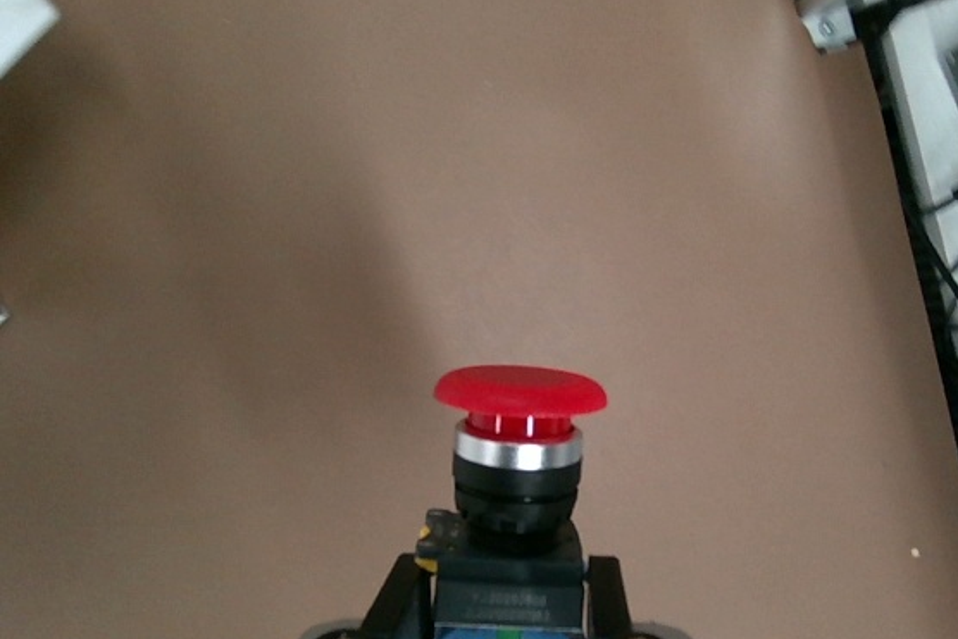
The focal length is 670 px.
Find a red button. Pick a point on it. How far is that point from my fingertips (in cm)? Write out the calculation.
Where the fingertips would meet: at (511, 596), depth ≈ 16.4 cm
Red button: at (510, 402), depth ≈ 14.2 cm
Forward = object depth - fingertip depth = 14.2 - 16.4 = -2.2 cm
Right of the fingertips ≈ 0.1 cm
Down from the fingertips ≈ -5.0 cm
Distance = √(forward² + right² + down²) = √((-2.2)² + 0.1² + (-5.0)²) = 5.5 cm
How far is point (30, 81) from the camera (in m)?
0.401
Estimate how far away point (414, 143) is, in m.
0.442
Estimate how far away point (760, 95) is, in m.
0.478
